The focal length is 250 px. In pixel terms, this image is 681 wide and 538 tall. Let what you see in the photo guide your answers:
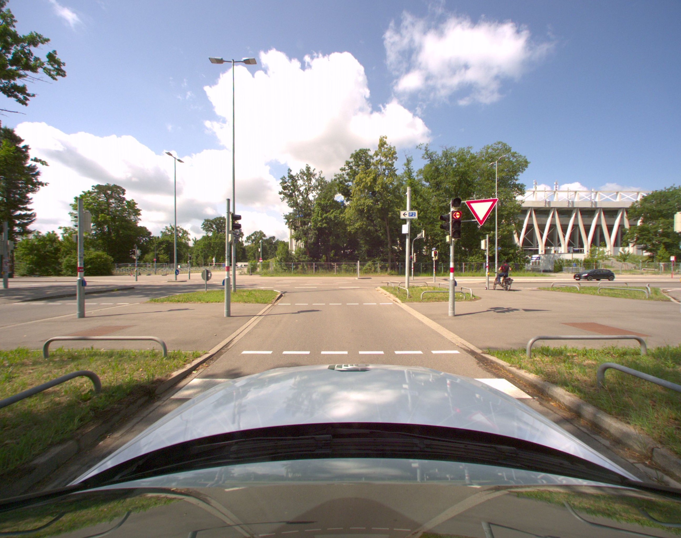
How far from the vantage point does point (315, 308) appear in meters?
9.21

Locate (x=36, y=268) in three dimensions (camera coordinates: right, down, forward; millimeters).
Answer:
(-47145, 168, 38905)

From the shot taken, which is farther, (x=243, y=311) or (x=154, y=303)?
(x=154, y=303)

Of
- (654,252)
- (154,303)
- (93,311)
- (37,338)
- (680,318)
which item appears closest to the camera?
(37,338)

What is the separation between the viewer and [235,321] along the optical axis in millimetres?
7011

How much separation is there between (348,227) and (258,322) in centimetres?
3622

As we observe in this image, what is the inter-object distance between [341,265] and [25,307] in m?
36.6

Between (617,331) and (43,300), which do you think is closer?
(617,331)

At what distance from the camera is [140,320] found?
698 cm

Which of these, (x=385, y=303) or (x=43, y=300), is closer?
(x=385, y=303)

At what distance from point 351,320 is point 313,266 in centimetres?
3452

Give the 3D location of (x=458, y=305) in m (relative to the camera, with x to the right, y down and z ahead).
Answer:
(4.24, 1.40, 9.53)

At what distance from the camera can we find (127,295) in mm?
13129

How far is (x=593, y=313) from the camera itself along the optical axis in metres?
7.79

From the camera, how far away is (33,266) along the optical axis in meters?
38.6

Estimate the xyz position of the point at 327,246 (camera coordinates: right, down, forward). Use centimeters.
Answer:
(-315, -369, 4536)

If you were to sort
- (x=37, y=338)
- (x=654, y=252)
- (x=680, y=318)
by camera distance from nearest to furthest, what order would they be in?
(x=37, y=338) < (x=680, y=318) < (x=654, y=252)

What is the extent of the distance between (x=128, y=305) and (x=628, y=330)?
15513 mm

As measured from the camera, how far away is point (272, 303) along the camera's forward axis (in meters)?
10.5

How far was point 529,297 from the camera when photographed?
11.3 metres

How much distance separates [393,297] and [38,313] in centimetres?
1280

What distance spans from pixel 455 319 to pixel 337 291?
838 cm

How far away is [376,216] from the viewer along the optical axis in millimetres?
39116
